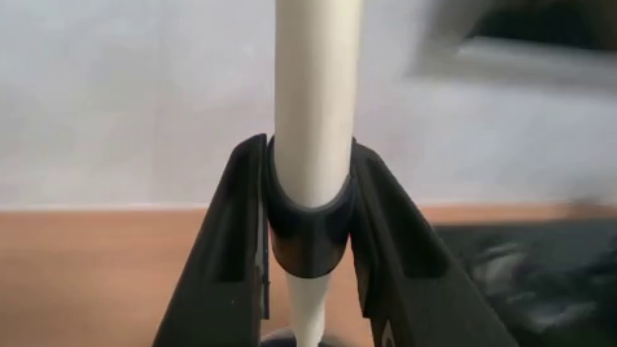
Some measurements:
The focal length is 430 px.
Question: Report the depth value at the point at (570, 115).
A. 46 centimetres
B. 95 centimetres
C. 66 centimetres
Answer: B

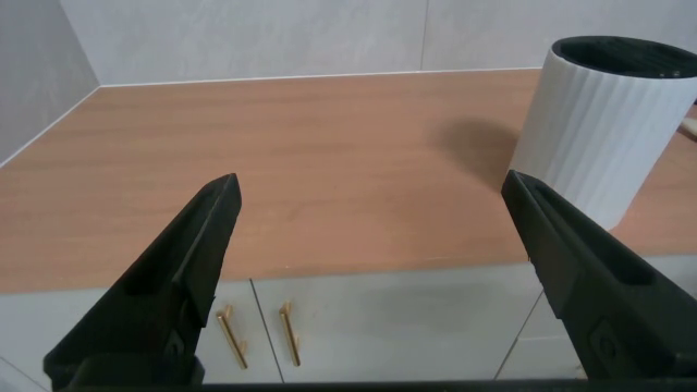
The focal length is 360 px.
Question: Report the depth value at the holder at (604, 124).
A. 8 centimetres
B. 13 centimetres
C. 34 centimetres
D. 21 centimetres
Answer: C

